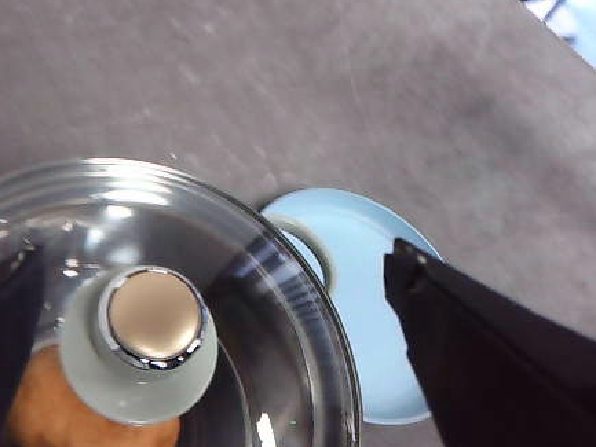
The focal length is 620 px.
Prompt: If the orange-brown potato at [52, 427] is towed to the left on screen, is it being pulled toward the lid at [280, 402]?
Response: no

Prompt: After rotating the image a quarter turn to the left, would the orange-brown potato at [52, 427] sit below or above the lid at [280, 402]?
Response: below

